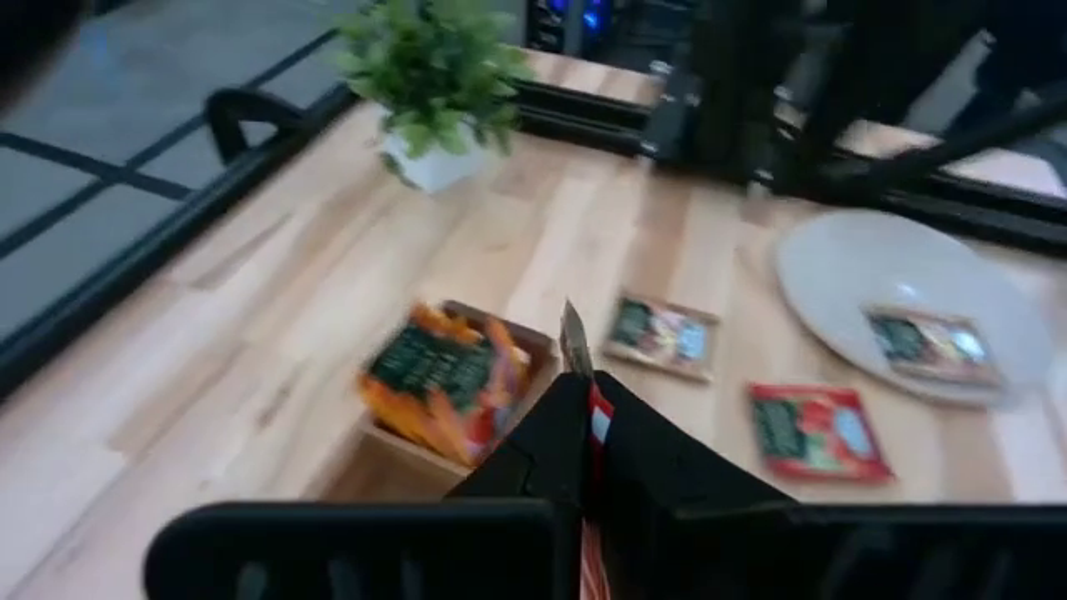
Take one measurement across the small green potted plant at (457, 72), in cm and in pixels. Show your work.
True size ≈ 11.1 cm
Edges: (384, 107), (514, 47)
Apparent size = √((514 − 384)² + (107 − 47)²) = 143 px
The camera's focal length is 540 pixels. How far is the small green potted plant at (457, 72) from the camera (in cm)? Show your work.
Depth = focal length × true size / apparent size = 540 × 11.1 / 143 = 41.9 cm
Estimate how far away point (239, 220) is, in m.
0.436
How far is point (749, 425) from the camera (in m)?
0.336
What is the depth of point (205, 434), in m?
0.310
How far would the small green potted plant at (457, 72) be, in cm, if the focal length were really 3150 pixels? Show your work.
Depth = focal length × true size / apparent size = 3150 × 11.1 / 143 = 244.5 cm
